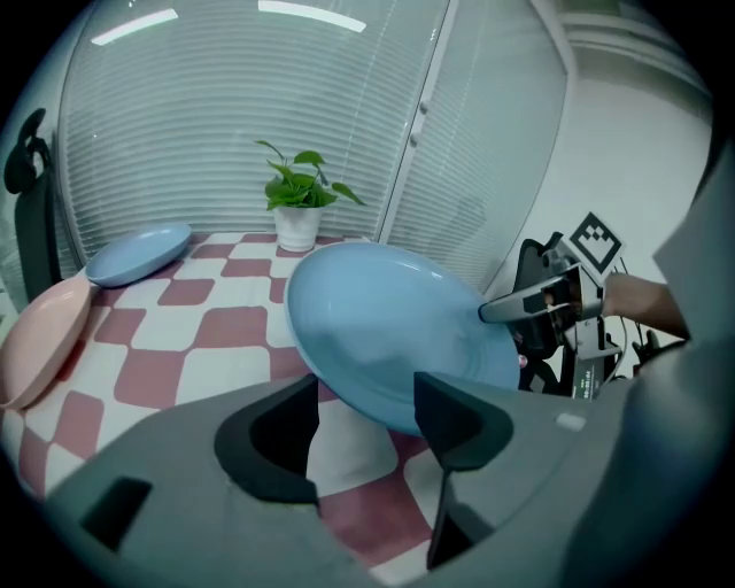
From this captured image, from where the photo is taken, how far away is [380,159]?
1.405 ft

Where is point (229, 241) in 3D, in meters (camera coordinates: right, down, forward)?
(-0.317, -0.114, 0.326)

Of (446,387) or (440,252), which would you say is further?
(440,252)

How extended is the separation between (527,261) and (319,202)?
3.442ft

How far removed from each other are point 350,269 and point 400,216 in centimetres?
47.3

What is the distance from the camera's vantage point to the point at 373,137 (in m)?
0.38

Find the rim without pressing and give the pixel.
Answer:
(365, 400)

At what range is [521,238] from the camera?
955mm

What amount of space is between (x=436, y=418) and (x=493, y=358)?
0.382 feet

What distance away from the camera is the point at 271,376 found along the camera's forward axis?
0.461 feet

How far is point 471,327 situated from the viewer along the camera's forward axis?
172 mm

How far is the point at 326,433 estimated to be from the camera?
0.373ft

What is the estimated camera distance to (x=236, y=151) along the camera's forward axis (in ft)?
0.92

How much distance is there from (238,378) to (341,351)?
105 millimetres

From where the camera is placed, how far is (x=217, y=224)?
0.36 meters

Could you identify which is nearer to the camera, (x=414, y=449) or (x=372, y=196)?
(x=414, y=449)

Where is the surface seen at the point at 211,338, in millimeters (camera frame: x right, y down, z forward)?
(-171, 51, 149)

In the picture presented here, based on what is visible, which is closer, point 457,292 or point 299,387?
point 299,387
